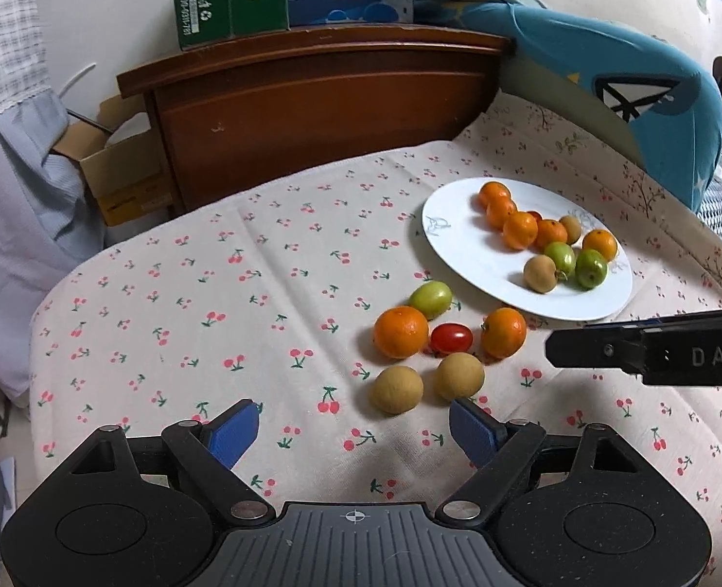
[INFO] camera depth of the point at 495,82 (m): 0.440
[INFO] camera depth of the point at 507,75 (m): 0.432
[INFO] camera depth of the point at 400,392 (m): 0.185
[INFO] camera depth of the point at 575,83 (m): 0.329
[INFO] camera depth of the point at 109,103 (m): 0.551
